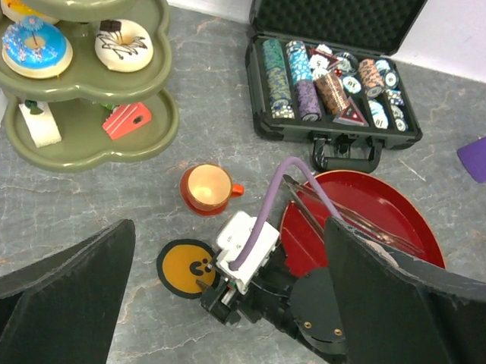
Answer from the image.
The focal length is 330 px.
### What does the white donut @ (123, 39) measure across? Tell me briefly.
Probably around 6.5 cm.

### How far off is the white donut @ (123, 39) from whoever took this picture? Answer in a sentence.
It's about 40.0 cm away.

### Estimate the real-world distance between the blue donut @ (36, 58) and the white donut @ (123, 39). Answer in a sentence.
The distance is about 10.1 cm.

